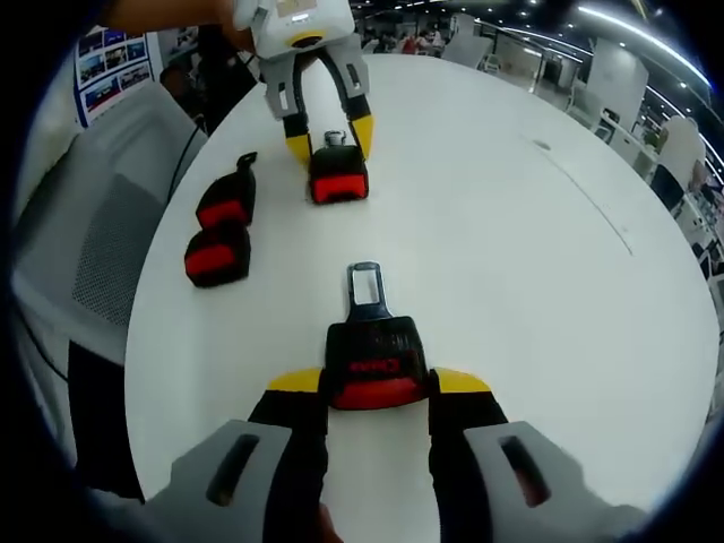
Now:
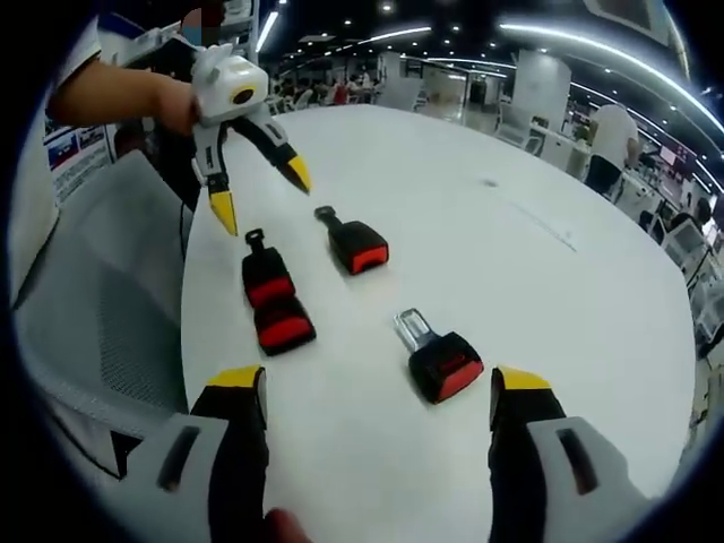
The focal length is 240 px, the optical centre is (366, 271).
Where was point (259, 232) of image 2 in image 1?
[253, 156]
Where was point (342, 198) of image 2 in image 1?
hidden
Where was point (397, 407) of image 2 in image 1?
hidden
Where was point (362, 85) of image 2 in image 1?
[433, 42]
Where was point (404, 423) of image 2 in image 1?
hidden
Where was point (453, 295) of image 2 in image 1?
[445, 257]
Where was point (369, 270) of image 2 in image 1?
[340, 203]
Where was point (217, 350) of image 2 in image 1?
[163, 269]
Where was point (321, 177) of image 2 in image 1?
hidden
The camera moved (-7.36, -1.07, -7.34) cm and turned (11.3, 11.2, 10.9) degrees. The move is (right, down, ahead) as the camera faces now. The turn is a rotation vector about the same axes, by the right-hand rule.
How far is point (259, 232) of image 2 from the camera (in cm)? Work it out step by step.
Match in image 1: (253, 156)
Lens distortion: too large to triangulate
Estimated depth ≈ 33.6 cm
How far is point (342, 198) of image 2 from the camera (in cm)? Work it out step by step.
Match in image 1: hidden, so can't triangulate
Estimated depth ≈ 42.0 cm
